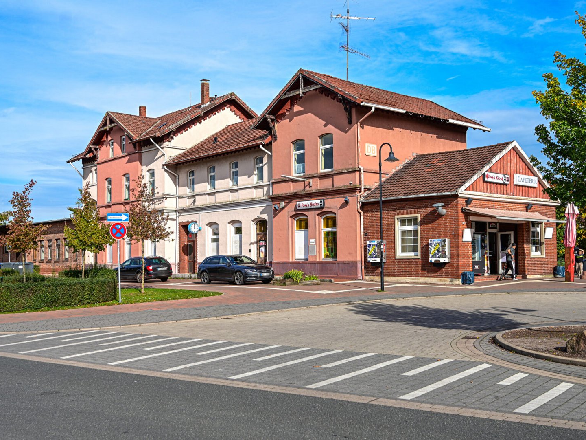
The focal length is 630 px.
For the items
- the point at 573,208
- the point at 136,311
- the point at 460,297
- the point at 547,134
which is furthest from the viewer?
the point at 573,208

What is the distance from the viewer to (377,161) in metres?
29.3

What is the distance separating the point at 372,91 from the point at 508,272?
37.6ft

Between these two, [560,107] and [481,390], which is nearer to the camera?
[481,390]

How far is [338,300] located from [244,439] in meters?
13.9

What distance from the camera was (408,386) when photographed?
24.0 feet

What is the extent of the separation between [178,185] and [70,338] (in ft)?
90.4

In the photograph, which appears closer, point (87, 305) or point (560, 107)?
point (560, 107)

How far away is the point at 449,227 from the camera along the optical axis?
2540 centimetres

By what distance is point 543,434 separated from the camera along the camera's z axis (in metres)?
5.36

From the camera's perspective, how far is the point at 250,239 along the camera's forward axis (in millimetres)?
34522

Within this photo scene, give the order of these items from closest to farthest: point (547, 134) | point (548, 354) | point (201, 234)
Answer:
point (548, 354)
point (547, 134)
point (201, 234)

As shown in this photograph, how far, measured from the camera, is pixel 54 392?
283 inches

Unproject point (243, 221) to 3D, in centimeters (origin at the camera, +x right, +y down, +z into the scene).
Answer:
(-277, 10, 3486)

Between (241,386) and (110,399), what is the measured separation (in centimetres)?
153

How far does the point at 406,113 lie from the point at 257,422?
25.9 metres

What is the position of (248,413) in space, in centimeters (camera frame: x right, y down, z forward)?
(-44, 189, 612)

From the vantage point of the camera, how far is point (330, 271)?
29507mm

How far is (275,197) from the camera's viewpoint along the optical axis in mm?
32059

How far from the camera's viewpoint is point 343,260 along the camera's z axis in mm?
29025

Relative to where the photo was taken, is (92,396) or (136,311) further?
(136,311)

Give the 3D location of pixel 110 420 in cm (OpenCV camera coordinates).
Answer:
(-171, 188, 588)

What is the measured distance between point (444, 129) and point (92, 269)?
20096 millimetres
